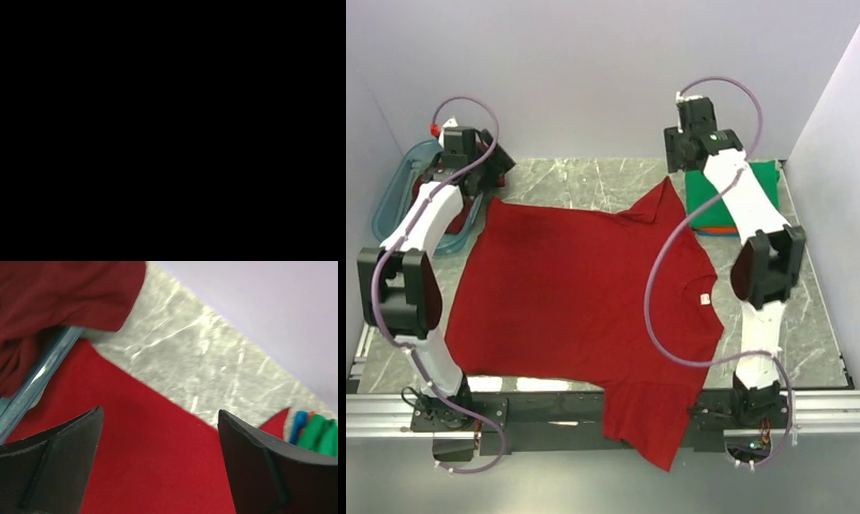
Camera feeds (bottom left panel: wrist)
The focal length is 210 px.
camera-nearest of the surface at <248, 293> and the maroon shirt @ <69, 292> - The maroon shirt @ <69, 292>.
range the maroon shirt @ <69, 292> to the surface at <122, 285> - 5.4 cm.
depth at the surface at <287, 289> - 29.8 cm.
sensor-to-surface at <52, 296> distance - 16.6 cm.
